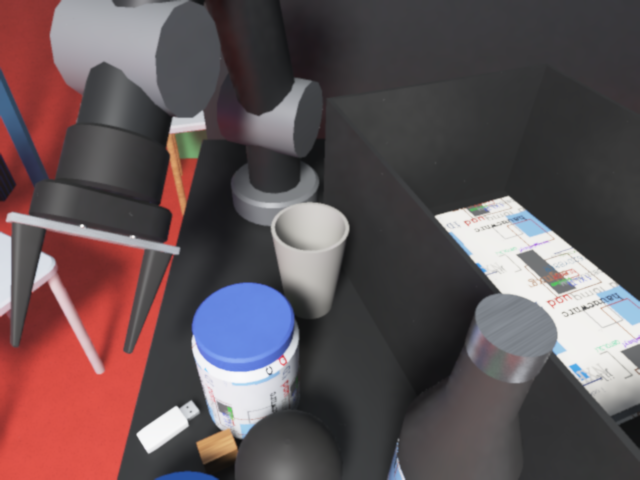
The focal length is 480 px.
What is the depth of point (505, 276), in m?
0.442
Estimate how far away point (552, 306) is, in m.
0.413
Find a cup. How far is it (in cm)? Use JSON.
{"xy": [310, 268], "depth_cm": 41.2}
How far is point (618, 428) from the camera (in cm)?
21.5
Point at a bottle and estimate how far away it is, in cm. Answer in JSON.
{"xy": [478, 398], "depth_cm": 19.4}
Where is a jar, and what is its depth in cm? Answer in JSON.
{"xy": [247, 355], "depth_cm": 31.2}
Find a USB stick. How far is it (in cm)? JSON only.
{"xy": [167, 426], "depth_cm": 37.9}
